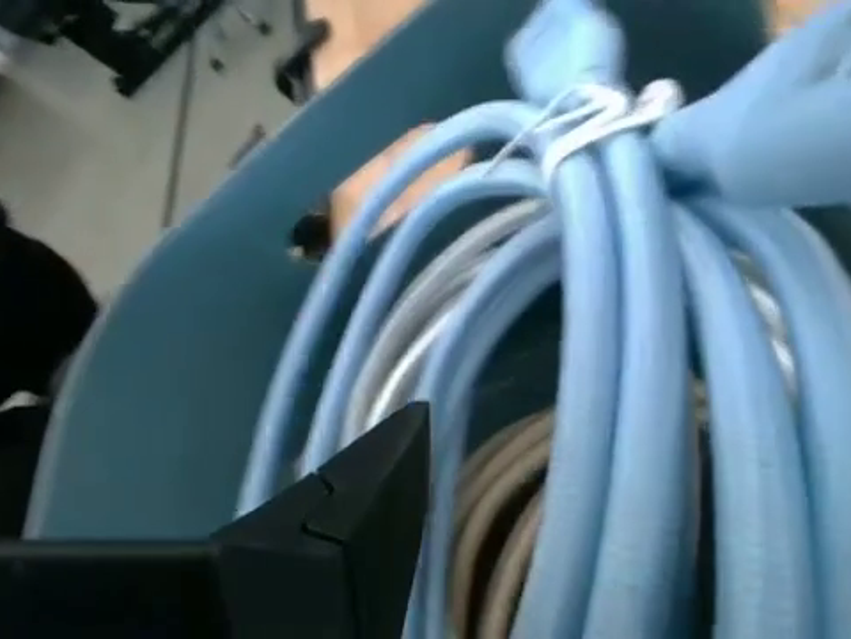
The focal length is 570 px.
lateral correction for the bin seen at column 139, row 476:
left
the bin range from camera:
0.157m
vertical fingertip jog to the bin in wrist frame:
0.039m down
